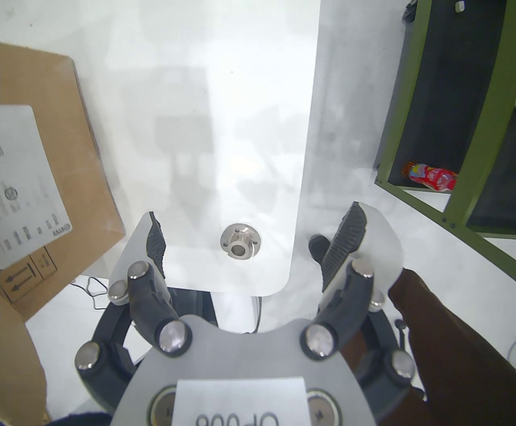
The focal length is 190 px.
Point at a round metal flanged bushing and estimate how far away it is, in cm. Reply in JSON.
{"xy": [240, 240], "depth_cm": 25.6}
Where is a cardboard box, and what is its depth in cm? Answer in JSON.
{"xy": [42, 80], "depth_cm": 17.1}
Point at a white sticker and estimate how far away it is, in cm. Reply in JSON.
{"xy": [266, 401], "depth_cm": 4.4}
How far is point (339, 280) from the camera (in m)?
0.074
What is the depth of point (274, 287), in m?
0.299
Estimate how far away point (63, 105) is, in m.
0.195
